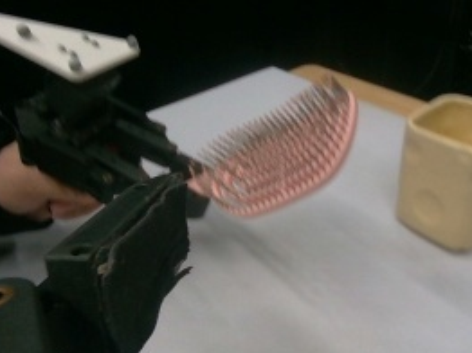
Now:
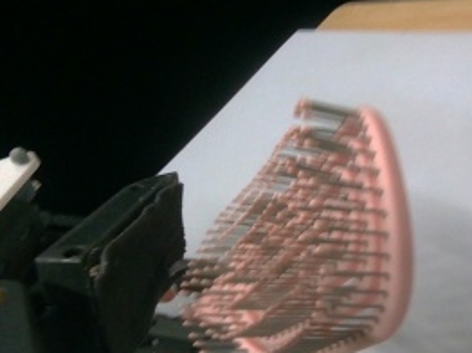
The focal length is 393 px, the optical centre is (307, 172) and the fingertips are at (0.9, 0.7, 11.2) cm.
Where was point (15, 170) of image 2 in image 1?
[127, 47]
